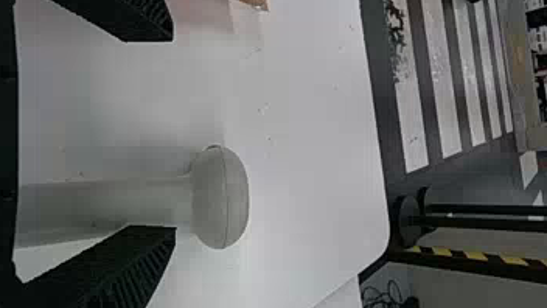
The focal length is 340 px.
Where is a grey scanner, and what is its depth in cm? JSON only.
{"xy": [221, 196], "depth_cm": 19.6}
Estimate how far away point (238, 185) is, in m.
0.20
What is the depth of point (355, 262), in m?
0.42
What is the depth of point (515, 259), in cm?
178.8
